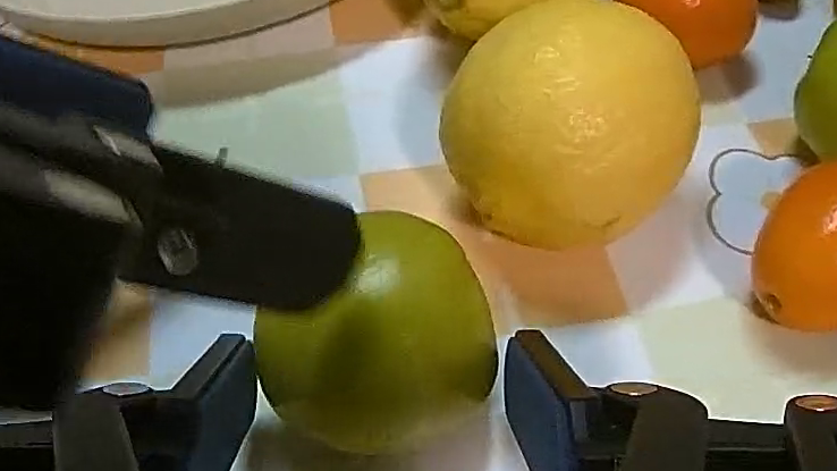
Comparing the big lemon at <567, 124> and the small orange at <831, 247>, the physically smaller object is the small orange.
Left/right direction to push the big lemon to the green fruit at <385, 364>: left.
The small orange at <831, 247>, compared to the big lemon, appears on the right side in the image.
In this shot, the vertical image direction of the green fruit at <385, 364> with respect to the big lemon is down.
